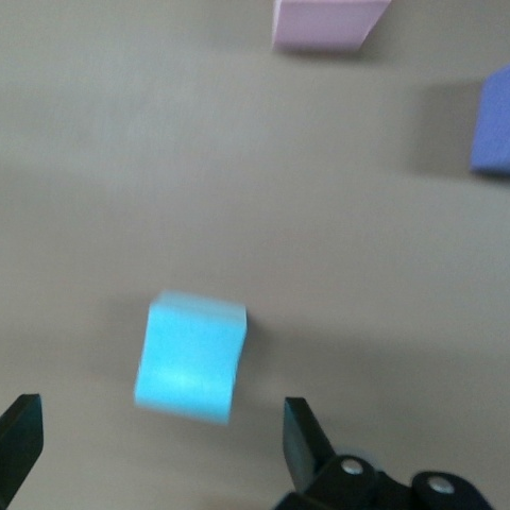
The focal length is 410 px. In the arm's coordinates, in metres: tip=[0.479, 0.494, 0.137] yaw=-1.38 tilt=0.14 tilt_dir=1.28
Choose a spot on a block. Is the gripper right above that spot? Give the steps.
Block: pixel (194, 339)
Spot straight below the gripper: (193, 347)
Offset right in the image: about 0.001 m
Offset up in the image: about 0.005 m
Image right, in the arm's axes = (cos(yaw), sin(yaw)) = (cos(-1.38), sin(-1.38)) = (0.190, -0.982)
Image up, in the arm's axes = (-sin(yaw), cos(yaw)) = (0.982, 0.190)
Move = offset right * image right + offset up * image up = 0.001 * (0.190, -0.982) + 0.005 * (0.982, 0.190) = (0.005, 0.000) m
Goal = tip + move = (0.479, 0.494) + (0.005, 0.000) = (0.484, 0.494) m
Length of the move = sqrt(0.005^2 + 0.000^2) = 0.005 m
Lined up (within 0.02 m)? 0.005 < 0.02, so yes
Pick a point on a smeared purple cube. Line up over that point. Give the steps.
Smeared purple cube: pixel (315, 26)
Spot straight below the gripper: (193, 347)
Offset right in the image: about 0.076 m
Offset up in the image: about 0.195 m
Image right, in the arm's axes = (cos(yaw), sin(yaw)) = (cos(-1.38), sin(-1.38)) = (0.190, -0.982)
Image up, in the arm's axes = (-sin(yaw), cos(yaw)) = (0.982, 0.190)
Move = offset right * image right + offset up * image up = 0.076 * (0.190, -0.982) + 0.195 * (0.982, 0.190) = (0.206, -0.038) m
Goal = tip + move = (0.479, 0.494) + (0.206, -0.038) = (0.685, 0.456) m
Length of the move = sqrt(0.206^2 + (-0.038)^2) = 0.209 m
Lined up already (within 0.02 m)? 0.209 >= 0.02, so no
